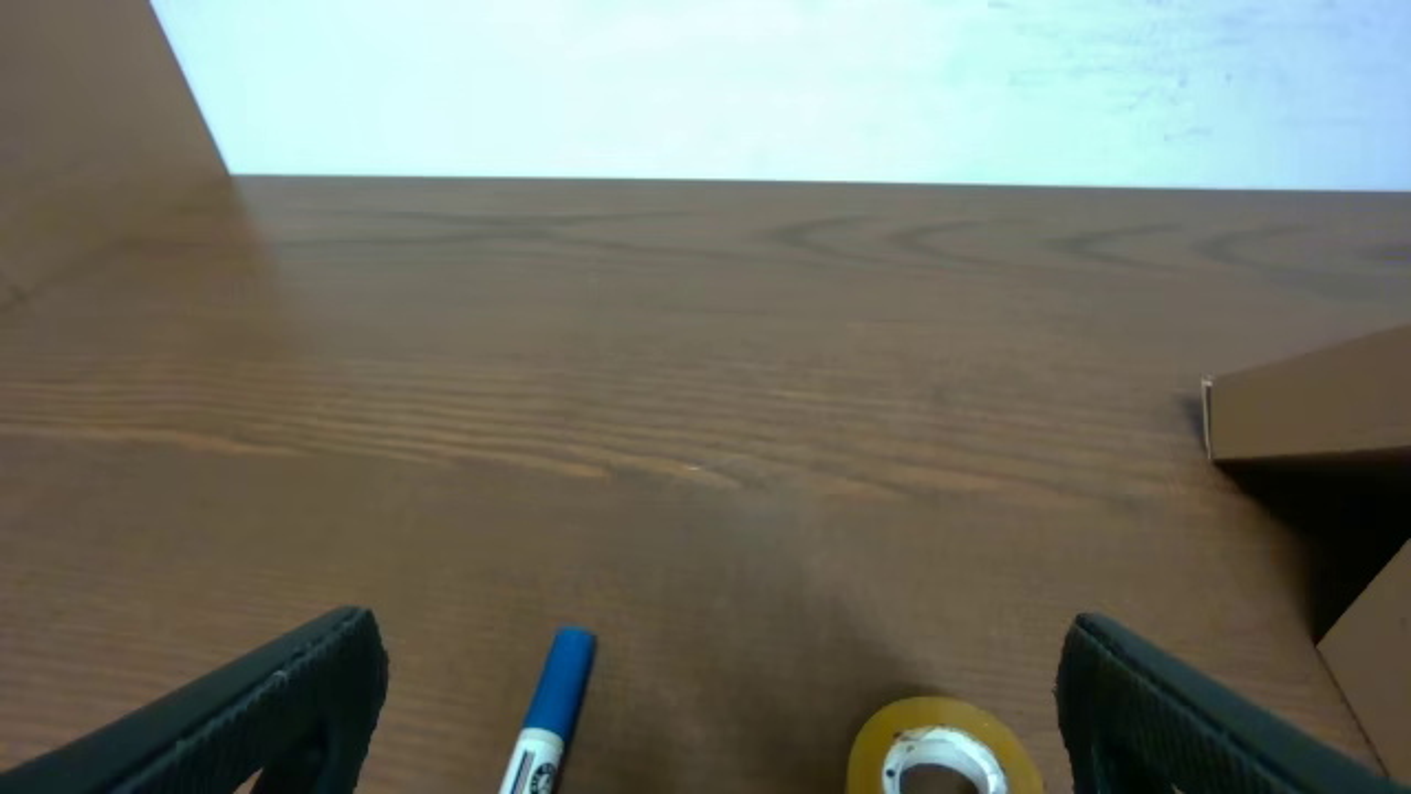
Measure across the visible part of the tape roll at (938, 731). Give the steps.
True size ≈ 5.0 cm
Edge pixels: (854, 745), (1021, 745)
Size in pixels = 1021 − 854 = 167 px
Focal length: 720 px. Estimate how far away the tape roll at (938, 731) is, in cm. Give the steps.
Depth = focal length × true size / size in pixels = 720 × 5.0 / 167 = 21.6 cm
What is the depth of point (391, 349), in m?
0.425
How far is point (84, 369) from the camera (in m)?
0.423
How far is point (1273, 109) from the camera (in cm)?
49.5
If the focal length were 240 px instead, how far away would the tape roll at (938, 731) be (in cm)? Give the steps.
Depth = focal length × true size / size in pixels = 240 × 5.0 / 167 = 7.2 cm
